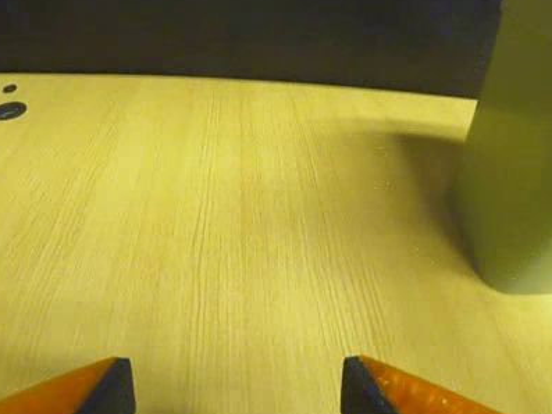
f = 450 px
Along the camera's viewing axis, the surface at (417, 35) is 0.56m out.
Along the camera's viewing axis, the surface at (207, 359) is 0.30m out.
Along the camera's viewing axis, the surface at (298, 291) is 0.36m out.
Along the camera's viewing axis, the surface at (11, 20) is 0.49m out.
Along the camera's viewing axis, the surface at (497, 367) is 0.31m out.
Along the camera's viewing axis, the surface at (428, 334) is 0.34m out.
